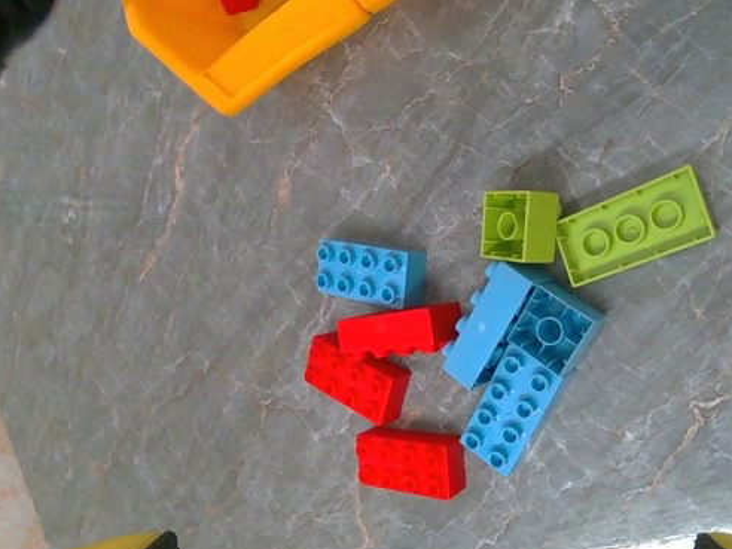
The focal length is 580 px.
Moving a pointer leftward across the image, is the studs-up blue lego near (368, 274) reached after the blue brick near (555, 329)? yes
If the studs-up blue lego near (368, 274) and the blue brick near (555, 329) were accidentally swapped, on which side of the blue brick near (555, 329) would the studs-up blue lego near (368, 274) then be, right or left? right
